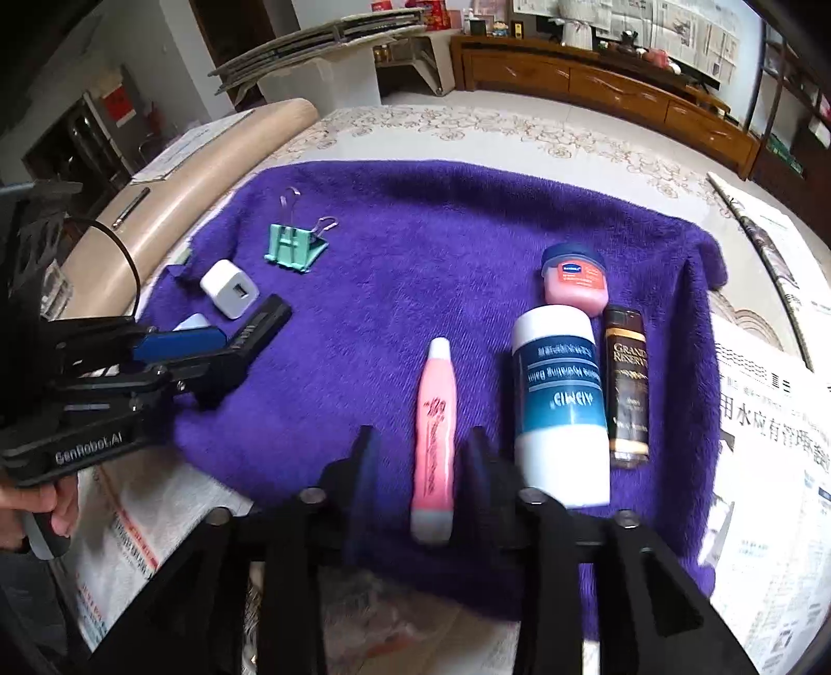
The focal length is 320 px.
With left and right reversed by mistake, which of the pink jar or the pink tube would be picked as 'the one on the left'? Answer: the pink jar
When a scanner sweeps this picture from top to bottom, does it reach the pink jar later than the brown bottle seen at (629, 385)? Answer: no
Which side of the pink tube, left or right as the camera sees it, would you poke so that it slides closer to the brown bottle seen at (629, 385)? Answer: left
